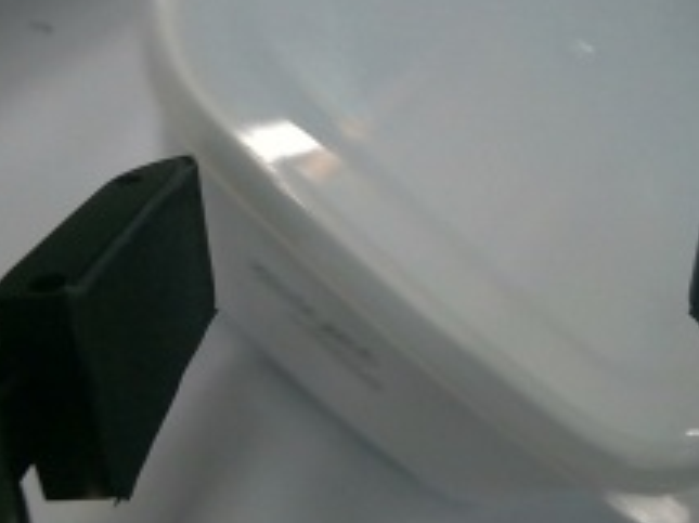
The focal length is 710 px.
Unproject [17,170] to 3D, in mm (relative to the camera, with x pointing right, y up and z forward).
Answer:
(-71, 20, 157)

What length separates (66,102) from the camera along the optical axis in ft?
0.548

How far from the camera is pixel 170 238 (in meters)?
0.092

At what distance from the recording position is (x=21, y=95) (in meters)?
0.165

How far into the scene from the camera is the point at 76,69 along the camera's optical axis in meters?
0.171

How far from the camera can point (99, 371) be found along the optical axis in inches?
3.03

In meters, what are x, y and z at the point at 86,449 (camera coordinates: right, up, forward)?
(-0.028, -0.020, 0.078)

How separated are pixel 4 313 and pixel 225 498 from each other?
0.076 metres

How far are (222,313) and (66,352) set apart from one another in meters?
0.079

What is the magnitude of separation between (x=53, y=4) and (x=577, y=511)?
0.172m

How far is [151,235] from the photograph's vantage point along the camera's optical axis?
0.286ft

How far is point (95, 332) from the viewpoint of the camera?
0.076 metres

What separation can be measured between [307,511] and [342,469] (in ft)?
0.035

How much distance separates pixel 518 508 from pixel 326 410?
45 millimetres

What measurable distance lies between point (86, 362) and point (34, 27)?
0.129m

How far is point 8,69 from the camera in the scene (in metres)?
0.167

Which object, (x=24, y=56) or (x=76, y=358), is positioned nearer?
(x=76, y=358)

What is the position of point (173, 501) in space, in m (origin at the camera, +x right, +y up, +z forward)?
(-0.032, -0.044, 0.135)

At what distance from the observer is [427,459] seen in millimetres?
141
